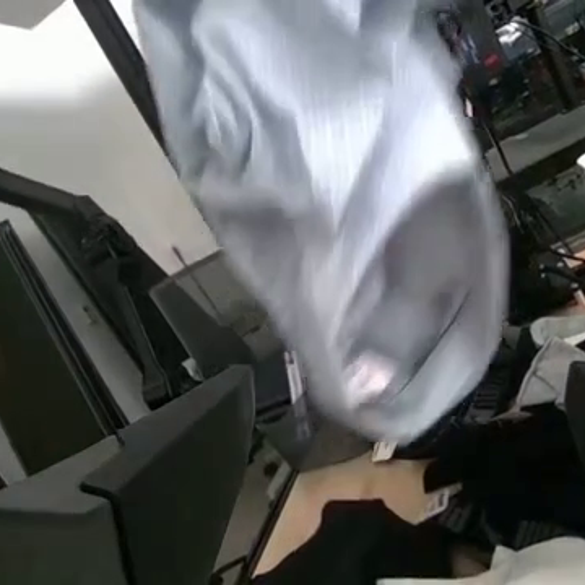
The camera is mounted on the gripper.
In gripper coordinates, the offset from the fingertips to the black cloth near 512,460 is 11.0 cm to the right, 23.2 cm down and 27.0 cm forward.
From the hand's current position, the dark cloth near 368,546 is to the left.
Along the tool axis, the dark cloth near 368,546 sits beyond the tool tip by 22.4 cm.
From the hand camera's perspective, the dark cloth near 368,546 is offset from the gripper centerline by 27.9 cm down.
